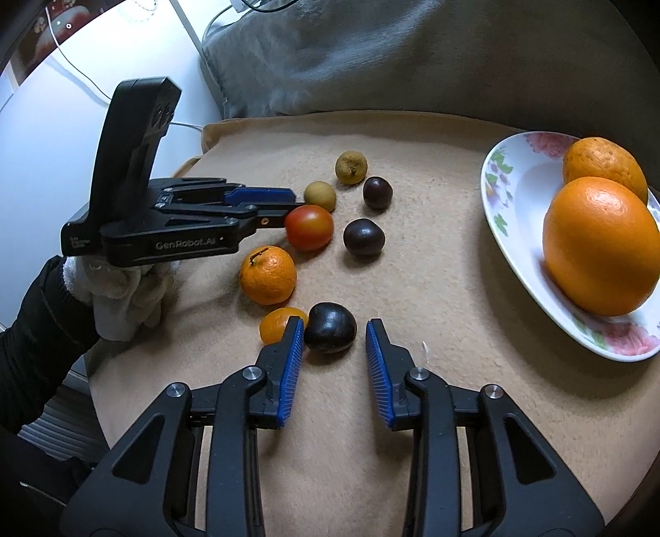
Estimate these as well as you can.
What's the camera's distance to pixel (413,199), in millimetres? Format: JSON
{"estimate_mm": 172}
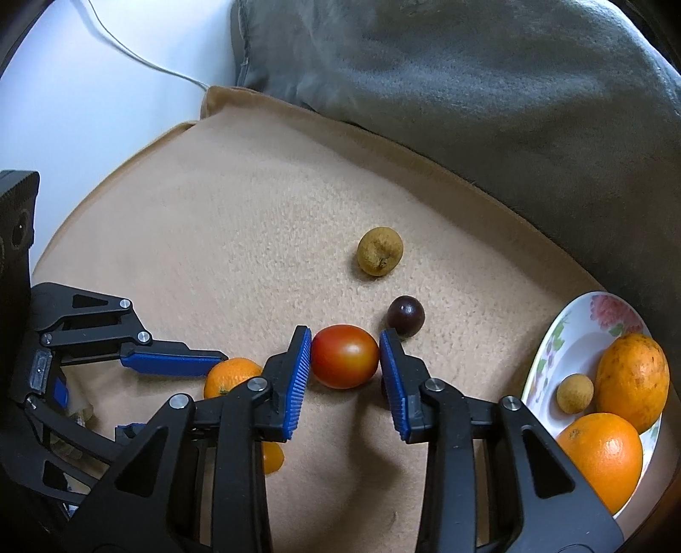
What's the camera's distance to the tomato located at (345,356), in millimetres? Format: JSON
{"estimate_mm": 110}
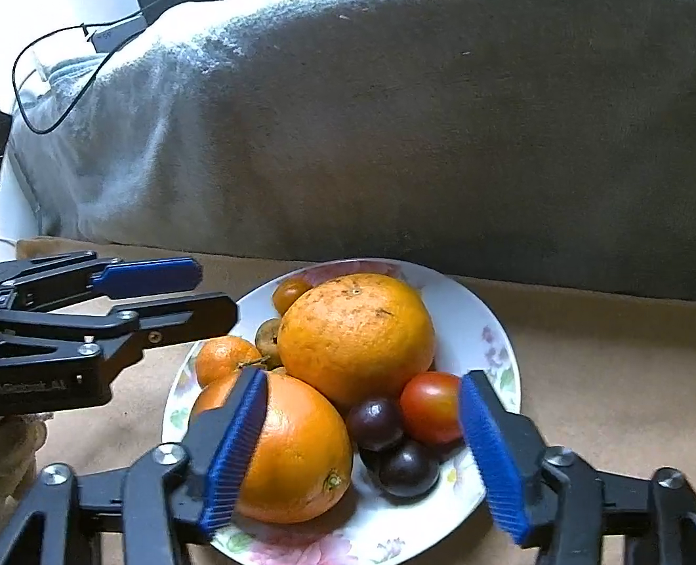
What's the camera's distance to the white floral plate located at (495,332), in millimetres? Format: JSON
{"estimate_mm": 183}
